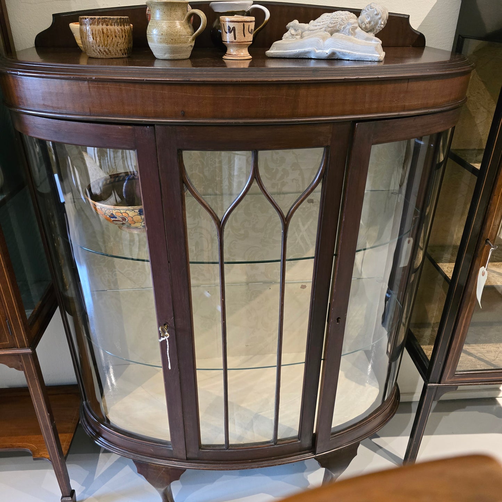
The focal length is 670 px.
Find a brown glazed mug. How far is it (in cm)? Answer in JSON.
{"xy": [106, 36], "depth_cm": 138.5}
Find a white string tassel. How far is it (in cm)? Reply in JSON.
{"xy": [167, 345], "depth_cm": 152.2}
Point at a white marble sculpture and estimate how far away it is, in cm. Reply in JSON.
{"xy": [335, 36], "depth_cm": 140.0}
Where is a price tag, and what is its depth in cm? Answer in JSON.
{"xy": [481, 283], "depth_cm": 165.4}
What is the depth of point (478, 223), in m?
1.594
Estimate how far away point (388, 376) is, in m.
1.838
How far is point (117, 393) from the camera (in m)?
1.757
